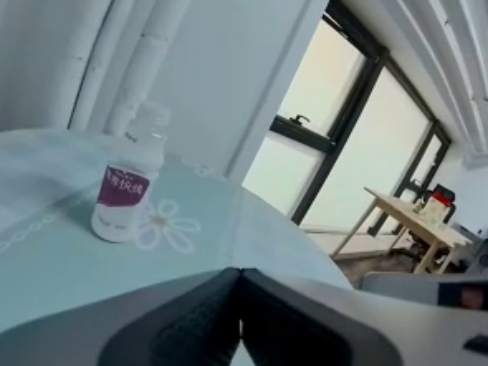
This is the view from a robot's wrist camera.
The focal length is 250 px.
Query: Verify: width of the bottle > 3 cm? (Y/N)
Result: Y.
